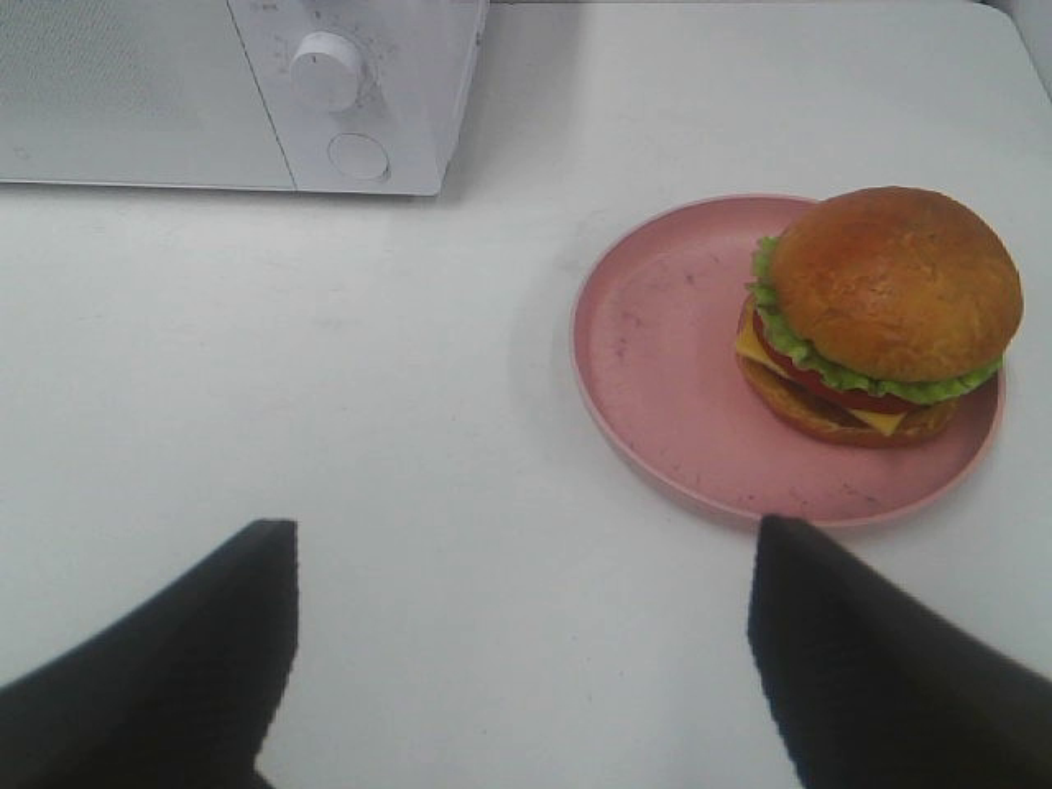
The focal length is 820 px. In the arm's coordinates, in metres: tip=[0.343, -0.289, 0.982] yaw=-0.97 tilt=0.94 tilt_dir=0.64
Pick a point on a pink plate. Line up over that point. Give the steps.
Pink plate: pixel (669, 398)
Spot straight below the gripper: (548, 778)
Error right in the image ≈ 0.068 m
Error up in the image ≈ 0.175 m
Image right, in the arm's axes = (cos(yaw), sin(yaw)) = (cos(-0.97), sin(-0.97)) = (0.565, -0.825)
Image up, in the arm's axes = (-sin(yaw), cos(yaw)) = (0.825, 0.565)
Move = error right × image right + error up × image up = 0.068 × (0.565, -0.825) + 0.175 × (0.825, 0.565) = (0.183, 0.043) m
New position = tip + move = (0.343, -0.289) + (0.183, 0.043) = (0.526, -0.246) m
Distance to move = √(0.183² + 0.043²) = 0.188 m
Already lined up (within 0.02 m)? 0.188 ≥ 0.02, so no
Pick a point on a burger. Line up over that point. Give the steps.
Burger: pixel (881, 311)
Spot straight below the gripper: (548, 778)
Error right in the image ≈ 0.144 m
Error up in the image ≈ 0.163 m
Image right, in the arm's axes = (cos(yaw), sin(yaw)) = (cos(-0.97), sin(-0.97)) = (0.565, -0.825)
Image up, in the arm's axes = (-sin(yaw), cos(yaw)) = (0.825, 0.565)
Move = error right × image right + error up × image up = 0.144 × (0.565, -0.825) + 0.163 × (0.825, 0.565) = (0.216, -0.027) m
New position = tip + move = (0.343, -0.289) + (0.216, -0.027) = (0.559, -0.316) m
Distance to move = √(0.216² + (-0.027)²) = 0.218 m
Already lined up (within 0.02 m)? 0.218 ≥ 0.02, so no
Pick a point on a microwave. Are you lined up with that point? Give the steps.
Microwave: pixel (214, 94)
Spot straight below the gripper: (548, 778)
Error right in the image ≈ -0.180 m
Error up in the image ≈ 0.346 m
Image right, in the arm's axes = (cos(yaw), sin(yaw)) = (cos(-0.97), sin(-0.97)) = (0.565, -0.825)
Image up, in the arm's axes = (-sin(yaw), cos(yaw)) = (0.825, 0.565)
Move = error right × image right + error up × image up = -0.180 × (0.565, -0.825) + 0.346 × (0.825, 0.565) = (0.184, 0.344) m
New position = tip + move = (0.343, -0.289) + (0.184, 0.344) = (0.527, 0.055) m
Distance to move = √(0.184² + 0.344²) = 0.390 m
Lined up (within 0.02 m)? 0.390 ≥ 0.02, so no
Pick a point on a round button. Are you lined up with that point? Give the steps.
Round button: pixel (359, 156)
Spot straight below the gripper: (548, 778)
Error right in the image ≈ -0.105 m
Error up in the image ≈ 0.334 m
Image right, in the arm's axes = (cos(yaw), sin(yaw)) = (cos(-0.97), sin(-0.97)) = (0.565, -0.825)
Image up, in the arm's axes = (-sin(yaw), cos(yaw)) = (0.825, 0.565)
Move = error right × image right + error up × image up = -0.105 × (0.565, -0.825) + 0.334 × (0.825, 0.565) = (0.216, 0.275) m
New position = tip + move = (0.343, -0.289) + (0.216, 0.275) = (0.559, -0.014) m
Distance to move = √(0.216² + 0.275²) = 0.350 m
Lined up (within 0.02 m)? 0.350 ≥ 0.02, so no
